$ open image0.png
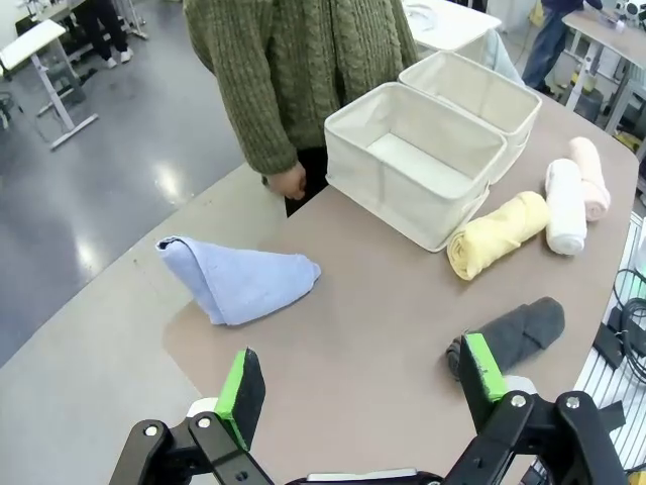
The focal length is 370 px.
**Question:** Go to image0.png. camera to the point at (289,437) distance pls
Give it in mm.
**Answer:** Roughly 472 millimeters

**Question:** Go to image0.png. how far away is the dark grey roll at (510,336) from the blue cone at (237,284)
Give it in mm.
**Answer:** Roughly 392 millimeters

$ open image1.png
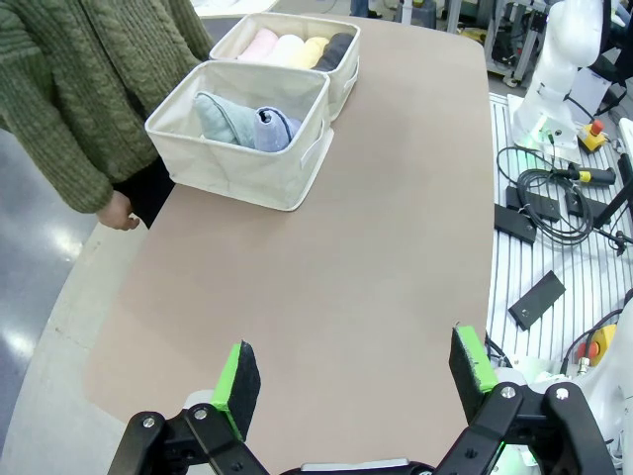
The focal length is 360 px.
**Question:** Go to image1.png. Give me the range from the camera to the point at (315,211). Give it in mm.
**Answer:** Roughly 613 millimeters

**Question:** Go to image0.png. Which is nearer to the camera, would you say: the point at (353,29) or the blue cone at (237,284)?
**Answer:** The blue cone at (237,284)

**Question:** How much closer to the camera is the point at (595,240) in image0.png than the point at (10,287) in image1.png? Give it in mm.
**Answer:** 913 millimeters

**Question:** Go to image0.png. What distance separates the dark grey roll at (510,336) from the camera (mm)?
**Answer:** Roughly 456 millimeters

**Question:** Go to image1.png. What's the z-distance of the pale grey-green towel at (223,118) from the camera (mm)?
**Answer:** Roughly 523 millimeters

